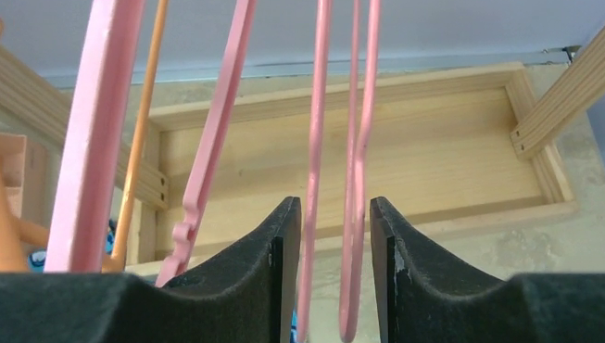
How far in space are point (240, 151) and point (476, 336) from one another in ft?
1.88

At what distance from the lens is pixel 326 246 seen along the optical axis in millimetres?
493

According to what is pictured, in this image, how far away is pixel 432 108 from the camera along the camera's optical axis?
0.60 meters

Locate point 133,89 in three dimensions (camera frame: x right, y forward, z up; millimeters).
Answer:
(-271, 674, 133)

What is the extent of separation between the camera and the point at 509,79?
0.58 m

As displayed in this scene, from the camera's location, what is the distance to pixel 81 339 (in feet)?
0.11

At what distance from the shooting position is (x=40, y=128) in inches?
13.31

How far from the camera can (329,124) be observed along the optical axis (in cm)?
60.6

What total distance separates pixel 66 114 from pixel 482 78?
1.744 ft

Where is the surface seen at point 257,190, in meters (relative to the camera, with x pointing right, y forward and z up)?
(-0.062, 0.578, -0.027)

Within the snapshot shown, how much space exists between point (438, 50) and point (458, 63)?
39 mm

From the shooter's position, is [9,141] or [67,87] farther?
[67,87]

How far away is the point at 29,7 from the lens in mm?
571

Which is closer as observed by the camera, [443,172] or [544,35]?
[443,172]

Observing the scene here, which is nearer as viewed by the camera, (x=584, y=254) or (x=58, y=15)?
(x=584, y=254)

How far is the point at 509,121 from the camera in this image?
581 millimetres

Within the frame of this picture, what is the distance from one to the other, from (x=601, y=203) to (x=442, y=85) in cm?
27.9
